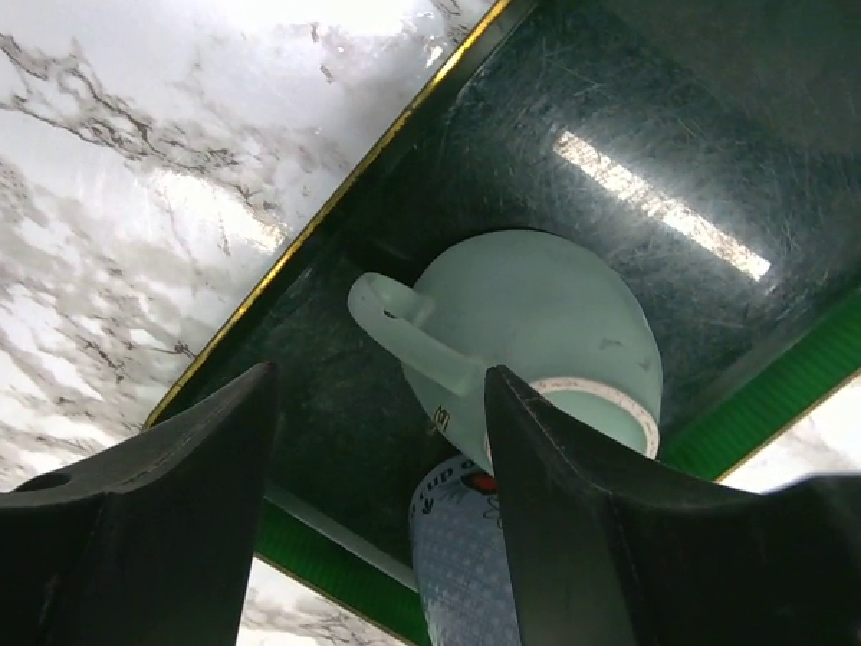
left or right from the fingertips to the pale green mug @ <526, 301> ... right
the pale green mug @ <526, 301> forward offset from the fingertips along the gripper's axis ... 26 millimeters
